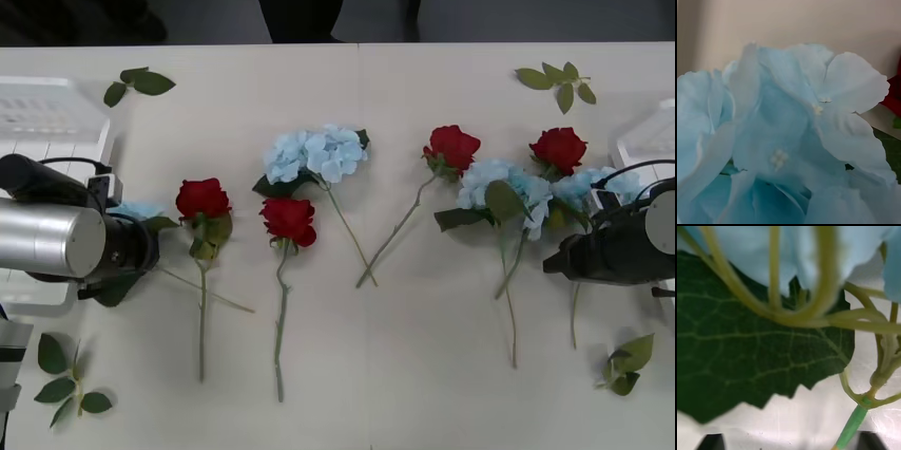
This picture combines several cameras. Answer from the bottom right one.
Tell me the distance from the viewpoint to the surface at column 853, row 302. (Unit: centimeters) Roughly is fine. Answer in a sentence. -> The surface at column 853, row 302 has a depth from the camera of 8cm.
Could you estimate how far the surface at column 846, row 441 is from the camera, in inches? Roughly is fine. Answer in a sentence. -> The surface at column 846, row 441 is at a depth of 4in.
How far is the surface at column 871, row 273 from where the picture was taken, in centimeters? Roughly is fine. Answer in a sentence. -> The surface at column 871, row 273 has a depth from the camera of 8cm.
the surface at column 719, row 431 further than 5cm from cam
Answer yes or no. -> Yes.
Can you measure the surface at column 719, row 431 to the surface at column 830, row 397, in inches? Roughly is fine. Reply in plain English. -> Straight-line distance, the surface at column 719, row 431 to the surface at column 830, row 397: 3in.
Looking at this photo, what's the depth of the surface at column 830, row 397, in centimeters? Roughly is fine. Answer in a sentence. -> The camera is separated from the surface at column 830, row 397 by 9cm.
